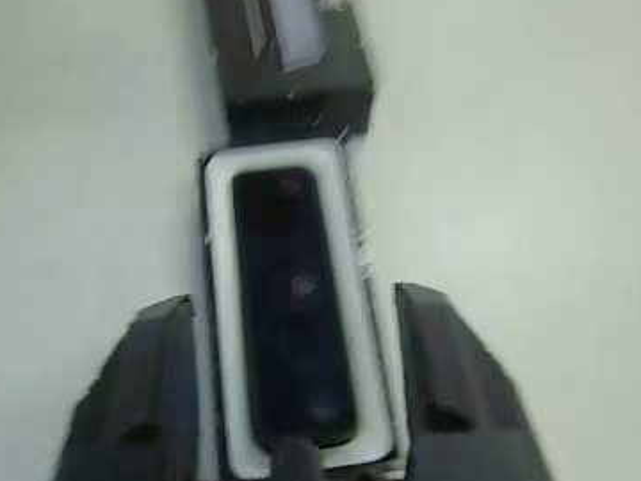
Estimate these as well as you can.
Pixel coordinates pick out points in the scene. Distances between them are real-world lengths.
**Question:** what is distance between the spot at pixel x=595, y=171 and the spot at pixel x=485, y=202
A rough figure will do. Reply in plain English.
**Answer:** They're about 2 inches apart.

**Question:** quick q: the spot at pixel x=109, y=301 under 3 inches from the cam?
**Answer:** No.

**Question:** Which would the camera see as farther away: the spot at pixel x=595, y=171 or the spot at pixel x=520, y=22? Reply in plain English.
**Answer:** I think the spot at pixel x=520, y=22.

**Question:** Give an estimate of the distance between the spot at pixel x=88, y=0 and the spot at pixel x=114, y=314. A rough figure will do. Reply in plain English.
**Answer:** That's roughly 6 inches.

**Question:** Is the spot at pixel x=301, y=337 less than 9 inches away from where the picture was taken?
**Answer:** Yes.

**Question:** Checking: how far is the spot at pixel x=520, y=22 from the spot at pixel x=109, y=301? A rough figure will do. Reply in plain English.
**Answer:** My estimate is 8 inches.

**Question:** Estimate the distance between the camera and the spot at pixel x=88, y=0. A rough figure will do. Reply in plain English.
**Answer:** The spot at pixel x=88, y=0 sits about 9 inches away.

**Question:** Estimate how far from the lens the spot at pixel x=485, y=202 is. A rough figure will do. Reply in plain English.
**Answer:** Close to 8 inches.

